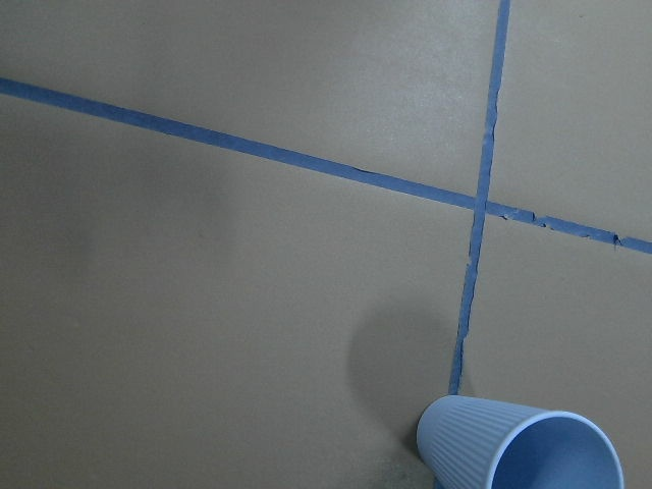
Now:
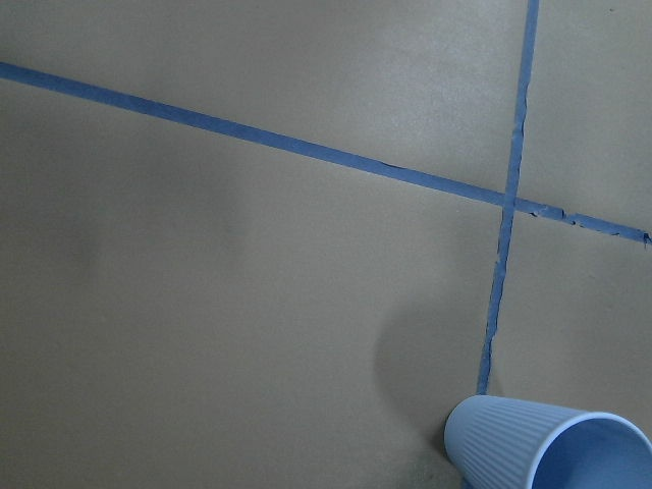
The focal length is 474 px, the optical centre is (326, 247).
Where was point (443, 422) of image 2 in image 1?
[416, 422]
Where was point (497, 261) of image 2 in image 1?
[468, 263]
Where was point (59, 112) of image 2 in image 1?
[32, 120]
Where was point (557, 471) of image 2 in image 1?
[525, 469]
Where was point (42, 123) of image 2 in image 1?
[15, 131]
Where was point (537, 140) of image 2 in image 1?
[507, 144]
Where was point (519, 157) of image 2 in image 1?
[489, 161]
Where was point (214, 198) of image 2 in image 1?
[187, 203]
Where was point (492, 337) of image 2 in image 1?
[464, 338]
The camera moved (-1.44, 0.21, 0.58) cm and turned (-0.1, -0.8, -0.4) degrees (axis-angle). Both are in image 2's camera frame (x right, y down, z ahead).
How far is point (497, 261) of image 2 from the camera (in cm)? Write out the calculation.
Match in image 1: (468, 263)
Lens distortion: small
Without the rotation = (468, 263) rotated by (0.1, 0.8, 0.4) degrees = (475, 263)
Disparity in x = 475 - 497 = -22 px
Pixels from centre = 475 - 326 = 149 px
Depth = (focal length * move right - pixels from centre * move ahead) / disparity = (474 * (-1.44) - 149 * 0.58) / (-22) = (-682.56 - 86.42) / (-22) = -768.98 / (-22) = 35.0 cm
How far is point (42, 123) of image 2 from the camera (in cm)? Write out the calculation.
Match in image 1: (15, 131)
Lens distortion: small
Without the rotation = (15, 131) rotated by (0.1, 0.8, 0.4) degrees = (25, 129)
Disparity in x = 25 - 42 = -17 px
Pixels from centre = 25 - 326 = -301 px
Depth = (focal length * move right - pixels from centre * move ahead) / disparity = (474 * (-1.44) - (-301) * 0.58) / (-17) = (-682.56 - (-174.58)) / (-17) = -507.98 / (-17) = 29.9 cm
